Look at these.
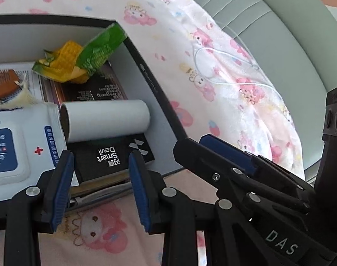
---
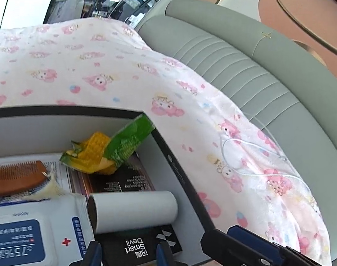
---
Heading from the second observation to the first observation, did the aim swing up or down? down
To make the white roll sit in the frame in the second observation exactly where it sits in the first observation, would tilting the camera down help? yes
